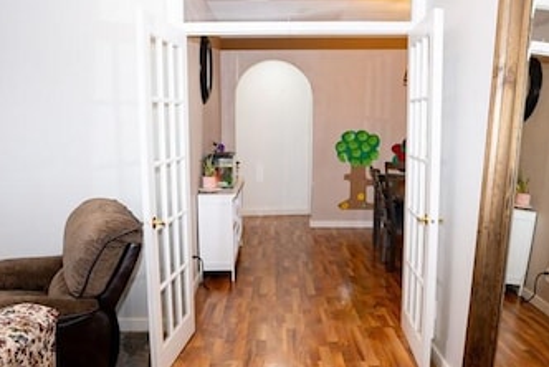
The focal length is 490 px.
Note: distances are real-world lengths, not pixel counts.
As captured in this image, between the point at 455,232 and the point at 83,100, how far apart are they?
95.4 inches

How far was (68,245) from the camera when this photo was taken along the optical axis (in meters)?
2.63

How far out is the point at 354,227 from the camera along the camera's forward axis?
6589 millimetres

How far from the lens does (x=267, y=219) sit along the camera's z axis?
7.07 m

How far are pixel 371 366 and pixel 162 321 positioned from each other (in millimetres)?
1252

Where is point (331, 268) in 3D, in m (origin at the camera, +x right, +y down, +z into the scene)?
(0.56, 0.84, 4.75)

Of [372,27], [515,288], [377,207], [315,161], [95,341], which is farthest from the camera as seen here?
[315,161]

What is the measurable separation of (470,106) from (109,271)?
2.01 m

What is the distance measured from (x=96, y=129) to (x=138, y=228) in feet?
3.12

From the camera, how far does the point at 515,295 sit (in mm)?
1826

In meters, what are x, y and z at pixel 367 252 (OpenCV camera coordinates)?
(1.03, 0.76, 5.35)

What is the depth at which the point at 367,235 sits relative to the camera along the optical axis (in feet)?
20.1

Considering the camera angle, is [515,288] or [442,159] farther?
[442,159]

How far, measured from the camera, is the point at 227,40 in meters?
6.23

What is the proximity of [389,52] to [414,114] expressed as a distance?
3629 mm

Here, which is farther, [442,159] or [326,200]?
[326,200]

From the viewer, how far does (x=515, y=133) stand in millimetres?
1811

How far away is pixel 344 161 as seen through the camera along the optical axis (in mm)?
6288

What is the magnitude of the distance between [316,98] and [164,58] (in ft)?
12.6

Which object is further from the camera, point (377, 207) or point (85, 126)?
point (377, 207)

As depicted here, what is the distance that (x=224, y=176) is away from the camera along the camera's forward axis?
470cm

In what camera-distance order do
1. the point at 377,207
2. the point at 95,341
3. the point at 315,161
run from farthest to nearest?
the point at 315,161 > the point at 377,207 > the point at 95,341

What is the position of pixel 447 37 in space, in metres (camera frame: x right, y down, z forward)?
(0.95, -0.80, 2.67)
